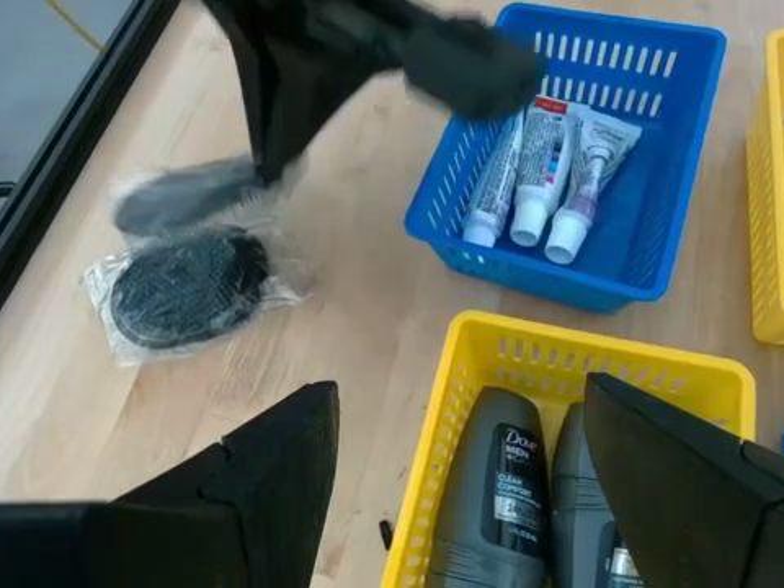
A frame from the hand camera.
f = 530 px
To be in the horizontal centre of the wrist-camera image, the yellow tray at (533, 358) would need to be nudged to the left.
Distance to the camera of the blue basket at (636, 66), compared with the dark grey bottle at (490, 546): farther.
Measured along the camera's axes, the move that sends the cap at (565, 237) to where the blue basket at (636, 66) is comes to 46 millimetres to the right, 95 millimetres up and 25 millimetres forward.
As seen in the photo, from the gripper the dark grey bottle is off to the right.
the on-screen vertical direction for getting the cap at (565, 237) to the yellow tray at (533, 358) is down
The dark grey bottle is the target; the vertical direction the blue basket at (636, 66) needs to travel in the image is down.
